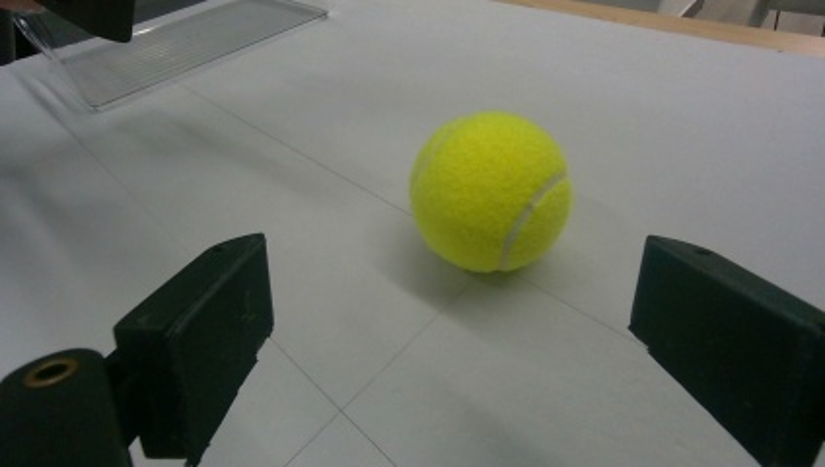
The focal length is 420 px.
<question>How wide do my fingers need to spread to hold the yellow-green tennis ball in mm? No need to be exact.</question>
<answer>Roughly 61 mm.</answer>
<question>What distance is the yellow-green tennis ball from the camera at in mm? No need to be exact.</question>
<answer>I'd say 150 mm.</answer>
